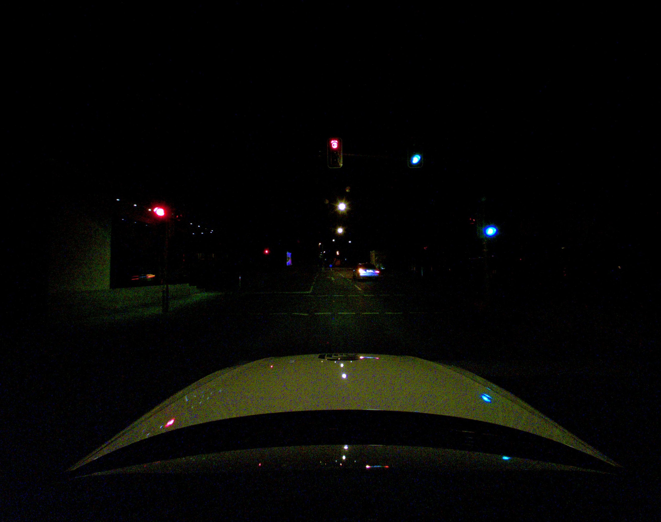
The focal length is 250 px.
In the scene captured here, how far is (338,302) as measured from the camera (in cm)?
939

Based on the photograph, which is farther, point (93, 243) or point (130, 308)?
point (130, 308)

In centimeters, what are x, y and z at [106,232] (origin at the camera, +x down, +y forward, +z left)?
(-79, 726, 672)

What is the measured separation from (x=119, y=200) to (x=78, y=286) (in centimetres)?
243

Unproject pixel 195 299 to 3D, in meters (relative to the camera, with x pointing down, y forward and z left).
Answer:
(1.59, 9.96, 5.62)

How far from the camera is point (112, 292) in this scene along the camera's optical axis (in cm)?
739

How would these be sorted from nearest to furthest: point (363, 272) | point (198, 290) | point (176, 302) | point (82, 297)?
point (82, 297) → point (176, 302) → point (198, 290) → point (363, 272)

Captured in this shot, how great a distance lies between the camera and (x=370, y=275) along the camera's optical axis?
18879mm

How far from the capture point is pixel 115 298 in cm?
748

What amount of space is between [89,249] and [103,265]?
1.89 ft

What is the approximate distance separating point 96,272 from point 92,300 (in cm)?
76

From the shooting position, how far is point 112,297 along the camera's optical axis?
737 centimetres

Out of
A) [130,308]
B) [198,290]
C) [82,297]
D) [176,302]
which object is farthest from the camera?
[198,290]

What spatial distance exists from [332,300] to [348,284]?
6.96 metres

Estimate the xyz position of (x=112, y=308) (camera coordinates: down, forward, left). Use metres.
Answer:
(1.43, 7.39, 6.65)

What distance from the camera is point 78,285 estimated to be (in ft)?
21.1

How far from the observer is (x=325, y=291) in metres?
12.8

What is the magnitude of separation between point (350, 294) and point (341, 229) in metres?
37.8

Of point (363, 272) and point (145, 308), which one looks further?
point (363, 272)

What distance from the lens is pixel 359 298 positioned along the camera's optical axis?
414 inches

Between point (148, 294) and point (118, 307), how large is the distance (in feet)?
3.92

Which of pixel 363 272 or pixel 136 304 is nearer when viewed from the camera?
pixel 136 304

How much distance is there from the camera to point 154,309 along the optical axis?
782cm
